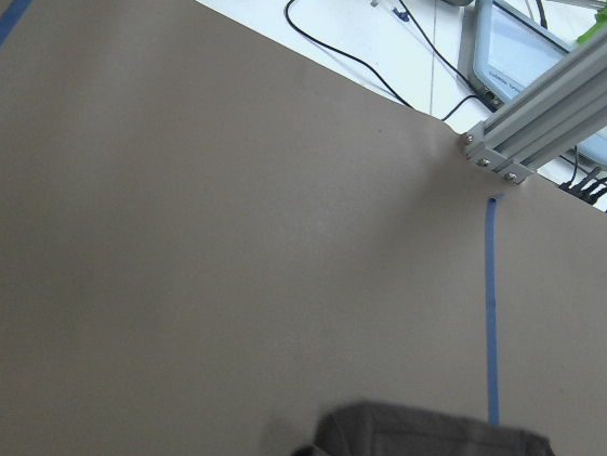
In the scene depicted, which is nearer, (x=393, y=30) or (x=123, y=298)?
(x=123, y=298)

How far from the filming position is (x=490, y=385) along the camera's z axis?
16.57 inches

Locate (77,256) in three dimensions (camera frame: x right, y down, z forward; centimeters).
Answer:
(-13.1, 1.6, 29.2)

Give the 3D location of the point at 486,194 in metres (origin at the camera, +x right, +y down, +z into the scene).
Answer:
(0.187, -0.034, 0.515)

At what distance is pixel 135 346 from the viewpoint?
290 mm

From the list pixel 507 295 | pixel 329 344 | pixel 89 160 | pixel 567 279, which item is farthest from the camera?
pixel 567 279

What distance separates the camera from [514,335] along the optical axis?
45.9 cm

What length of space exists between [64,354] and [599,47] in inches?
17.50

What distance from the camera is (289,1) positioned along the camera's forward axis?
24.56 inches

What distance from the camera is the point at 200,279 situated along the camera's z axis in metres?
0.325

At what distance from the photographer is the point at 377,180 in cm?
44.1

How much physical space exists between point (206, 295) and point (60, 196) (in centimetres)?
10.5

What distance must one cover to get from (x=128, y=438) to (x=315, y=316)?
145mm

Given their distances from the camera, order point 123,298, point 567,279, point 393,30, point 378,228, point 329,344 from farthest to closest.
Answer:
1. point 393,30
2. point 567,279
3. point 378,228
4. point 329,344
5. point 123,298

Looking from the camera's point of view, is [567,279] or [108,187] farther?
[567,279]

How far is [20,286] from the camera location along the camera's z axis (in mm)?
272

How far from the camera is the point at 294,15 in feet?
2.032

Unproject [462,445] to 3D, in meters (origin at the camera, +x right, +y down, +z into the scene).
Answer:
(0.122, 0.167, 0.382)

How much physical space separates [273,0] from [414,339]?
438 mm

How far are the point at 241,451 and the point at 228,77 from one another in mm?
271

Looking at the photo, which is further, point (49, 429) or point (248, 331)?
point (248, 331)

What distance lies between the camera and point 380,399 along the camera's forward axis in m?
0.360

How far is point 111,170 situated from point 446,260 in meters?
0.288
